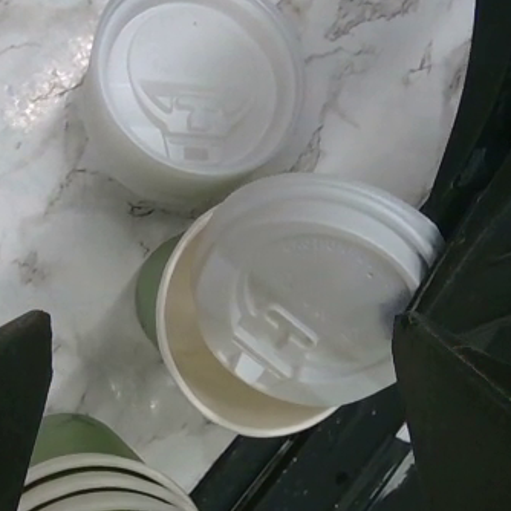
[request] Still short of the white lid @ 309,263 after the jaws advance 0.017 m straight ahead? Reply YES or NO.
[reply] YES
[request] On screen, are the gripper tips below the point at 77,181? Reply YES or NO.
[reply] YES
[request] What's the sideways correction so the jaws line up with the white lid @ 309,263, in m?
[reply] 0.026 m to the right
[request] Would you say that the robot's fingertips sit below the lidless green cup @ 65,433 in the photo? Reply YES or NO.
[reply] NO
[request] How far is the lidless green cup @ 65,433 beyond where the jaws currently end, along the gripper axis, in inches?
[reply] ~0.6 in
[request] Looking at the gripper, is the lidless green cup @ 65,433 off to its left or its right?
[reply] left
